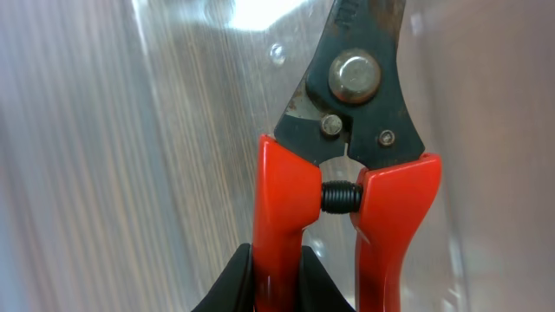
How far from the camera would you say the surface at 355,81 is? It's roughly 7.2 centimetres from the lens.
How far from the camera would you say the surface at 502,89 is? It's roughly 16.1 centimetres from the lens.
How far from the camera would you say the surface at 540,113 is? It's roughly 16.2 centimetres from the lens.
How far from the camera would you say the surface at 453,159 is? It's roughly 16.6 centimetres from the lens.
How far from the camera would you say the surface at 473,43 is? It's roughly 16.0 centimetres from the lens.
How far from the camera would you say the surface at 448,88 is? It's roughly 16.3 centimetres from the lens.
